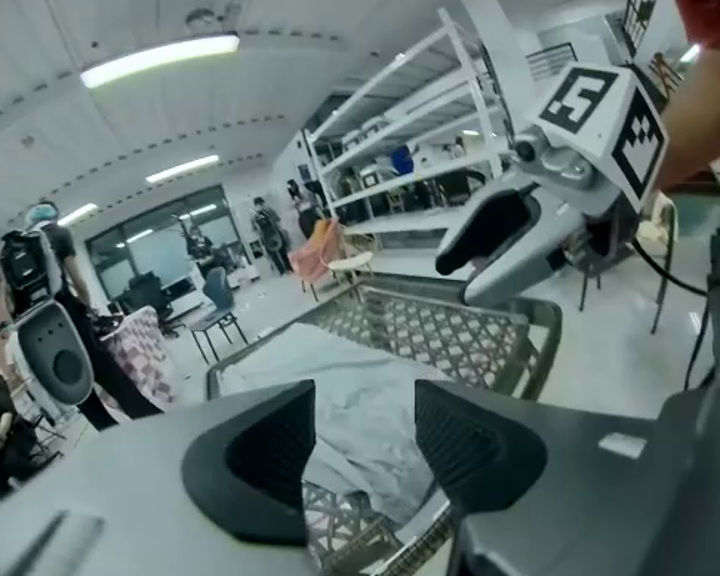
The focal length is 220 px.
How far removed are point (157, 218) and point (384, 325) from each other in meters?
5.720

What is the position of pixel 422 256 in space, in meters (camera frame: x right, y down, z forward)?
(0.707, -0.347, 2.432)

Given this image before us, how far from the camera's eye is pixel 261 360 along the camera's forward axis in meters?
0.516

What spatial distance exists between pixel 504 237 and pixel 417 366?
0.247 metres

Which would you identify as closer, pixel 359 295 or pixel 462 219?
pixel 462 219

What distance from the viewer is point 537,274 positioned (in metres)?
0.122

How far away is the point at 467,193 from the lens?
2.044m

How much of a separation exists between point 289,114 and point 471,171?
128.29 inches

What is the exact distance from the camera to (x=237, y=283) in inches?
190.63

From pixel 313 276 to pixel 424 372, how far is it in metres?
2.391

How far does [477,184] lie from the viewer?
6.371 feet

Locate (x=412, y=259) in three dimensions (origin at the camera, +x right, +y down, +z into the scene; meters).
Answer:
(0.590, -0.314, 2.447)

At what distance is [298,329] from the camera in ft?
2.008

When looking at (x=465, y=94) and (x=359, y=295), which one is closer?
(x=359, y=295)

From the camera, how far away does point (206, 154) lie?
3.258 m

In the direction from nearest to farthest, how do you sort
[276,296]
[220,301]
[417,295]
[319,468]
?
[319,468], [417,295], [220,301], [276,296]

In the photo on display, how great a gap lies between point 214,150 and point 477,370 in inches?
192.79

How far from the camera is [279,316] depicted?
263.6 centimetres

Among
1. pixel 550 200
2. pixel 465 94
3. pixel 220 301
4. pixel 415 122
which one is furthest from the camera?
pixel 220 301

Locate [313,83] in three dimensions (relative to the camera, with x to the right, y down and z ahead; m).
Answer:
(-0.688, -2.948, 2.459)

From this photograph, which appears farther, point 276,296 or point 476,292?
point 276,296

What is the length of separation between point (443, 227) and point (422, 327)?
4.270 ft

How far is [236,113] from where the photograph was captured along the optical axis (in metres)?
2.500
